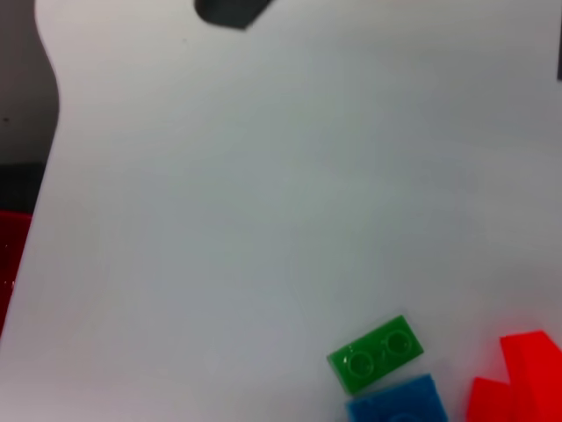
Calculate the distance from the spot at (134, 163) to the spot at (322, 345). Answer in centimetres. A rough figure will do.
10 cm
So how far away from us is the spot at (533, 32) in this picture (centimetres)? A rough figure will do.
24 cm from the camera.
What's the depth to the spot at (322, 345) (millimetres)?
Looks like 204 mm.
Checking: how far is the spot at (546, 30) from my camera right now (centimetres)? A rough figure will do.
I'd say 24 cm.
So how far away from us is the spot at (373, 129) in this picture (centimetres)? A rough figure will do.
23 cm from the camera.
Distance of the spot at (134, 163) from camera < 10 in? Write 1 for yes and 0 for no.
1
